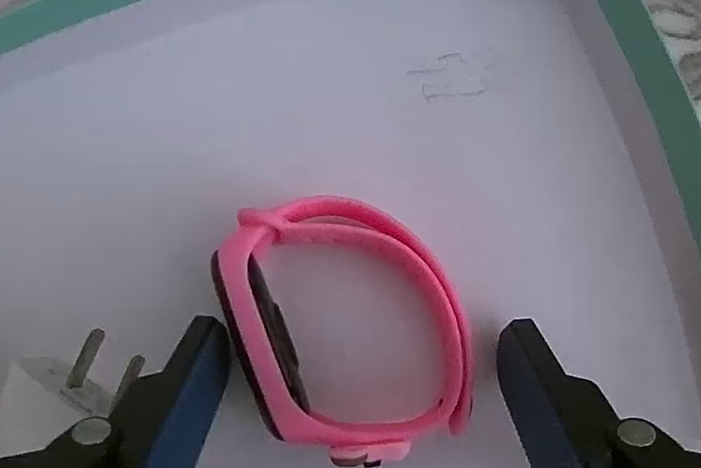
the pink watch seen at (341, 222) width, estimated (centimetres)	4.8
